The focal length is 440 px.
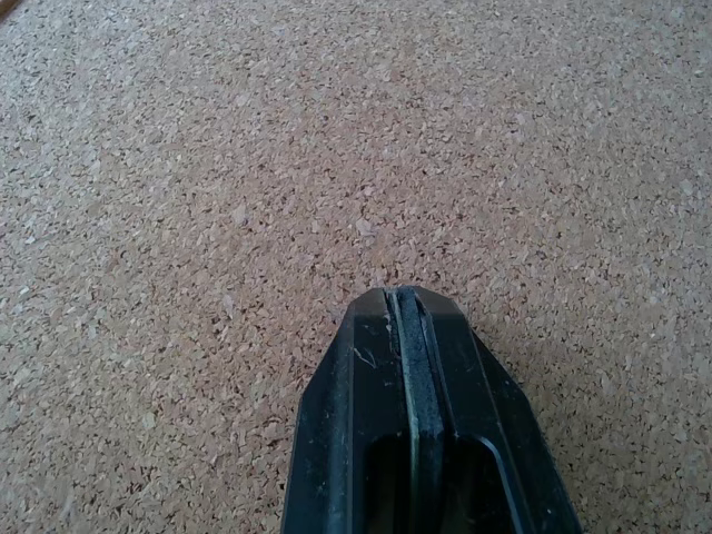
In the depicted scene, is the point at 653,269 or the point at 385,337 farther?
the point at 653,269

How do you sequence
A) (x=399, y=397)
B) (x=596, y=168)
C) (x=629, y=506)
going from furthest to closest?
(x=596, y=168), (x=629, y=506), (x=399, y=397)

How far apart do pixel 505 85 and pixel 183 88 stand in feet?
0.318

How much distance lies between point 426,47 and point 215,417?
0.122 metres

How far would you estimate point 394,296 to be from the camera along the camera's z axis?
0.091m

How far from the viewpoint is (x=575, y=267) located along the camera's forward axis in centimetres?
10.9

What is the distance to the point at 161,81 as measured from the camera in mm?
132

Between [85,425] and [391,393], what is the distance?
0.076 m

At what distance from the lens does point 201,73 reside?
13.3 cm

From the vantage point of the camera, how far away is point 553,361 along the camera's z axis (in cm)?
10.1

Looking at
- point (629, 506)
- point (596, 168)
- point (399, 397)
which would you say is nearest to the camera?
point (399, 397)

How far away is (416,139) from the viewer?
12.4cm

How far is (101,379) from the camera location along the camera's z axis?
100 mm

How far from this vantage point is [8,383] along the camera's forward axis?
100 mm

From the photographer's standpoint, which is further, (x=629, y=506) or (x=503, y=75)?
(x=503, y=75)

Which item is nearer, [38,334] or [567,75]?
[38,334]

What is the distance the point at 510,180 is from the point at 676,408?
6.7 centimetres

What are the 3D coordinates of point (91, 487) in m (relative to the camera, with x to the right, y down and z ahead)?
(-0.056, 0.047, 0.092)

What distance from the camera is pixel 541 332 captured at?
104 millimetres

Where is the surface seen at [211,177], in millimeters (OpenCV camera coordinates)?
(-39, -25, 120)

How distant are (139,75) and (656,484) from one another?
17.3 centimetres

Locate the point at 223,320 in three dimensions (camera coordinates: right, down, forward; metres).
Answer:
(-0.032, 0.013, 0.105)

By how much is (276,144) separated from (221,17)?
2.15 inches
